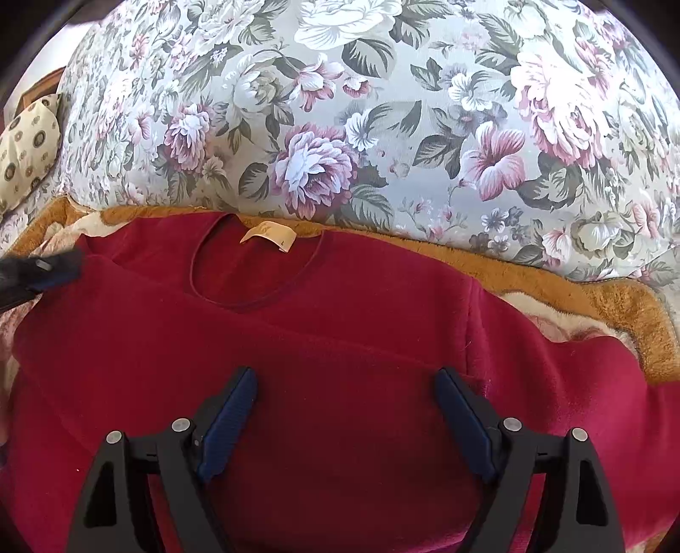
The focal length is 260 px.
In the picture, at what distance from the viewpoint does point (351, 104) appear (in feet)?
0.560

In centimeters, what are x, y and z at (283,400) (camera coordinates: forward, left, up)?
(10.5, 2.5, -4.2)

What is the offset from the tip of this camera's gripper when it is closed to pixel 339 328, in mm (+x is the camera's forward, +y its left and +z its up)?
(6, 2, 23)

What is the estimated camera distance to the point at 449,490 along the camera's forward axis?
0.077 m

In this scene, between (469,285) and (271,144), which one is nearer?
(469,285)

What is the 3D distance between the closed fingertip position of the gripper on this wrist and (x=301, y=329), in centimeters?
3.2

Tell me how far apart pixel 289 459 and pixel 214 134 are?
0.277 metres

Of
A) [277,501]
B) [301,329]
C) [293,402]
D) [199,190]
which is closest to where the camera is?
[277,501]

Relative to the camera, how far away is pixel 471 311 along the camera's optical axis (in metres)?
0.134

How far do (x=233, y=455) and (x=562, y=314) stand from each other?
0.234 m

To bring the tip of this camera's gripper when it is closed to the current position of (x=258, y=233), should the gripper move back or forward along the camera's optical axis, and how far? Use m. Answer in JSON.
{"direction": "forward", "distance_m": 0.058}

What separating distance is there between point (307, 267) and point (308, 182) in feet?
0.308

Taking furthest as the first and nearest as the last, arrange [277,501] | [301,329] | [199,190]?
1. [199,190]
2. [301,329]
3. [277,501]

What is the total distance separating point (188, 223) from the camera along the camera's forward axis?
20.1cm

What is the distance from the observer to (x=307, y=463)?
0.087 m

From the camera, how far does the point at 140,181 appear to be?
0.247 meters

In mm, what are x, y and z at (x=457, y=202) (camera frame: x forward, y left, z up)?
(191, -96, 82)

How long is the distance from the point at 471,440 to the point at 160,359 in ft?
0.485

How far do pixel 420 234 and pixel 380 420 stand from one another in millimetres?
169

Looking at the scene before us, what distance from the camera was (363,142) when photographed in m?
0.185

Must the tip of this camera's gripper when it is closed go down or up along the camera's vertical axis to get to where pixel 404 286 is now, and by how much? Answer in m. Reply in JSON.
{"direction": "up", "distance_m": 0.046}

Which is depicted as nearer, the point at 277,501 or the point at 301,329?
the point at 277,501

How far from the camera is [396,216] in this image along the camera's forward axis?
0.706 feet

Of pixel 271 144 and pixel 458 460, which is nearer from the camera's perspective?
pixel 458 460

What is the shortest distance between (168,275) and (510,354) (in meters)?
0.224

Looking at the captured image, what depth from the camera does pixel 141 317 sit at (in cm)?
13.0

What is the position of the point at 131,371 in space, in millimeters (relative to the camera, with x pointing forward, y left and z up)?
(106, 116, -39)
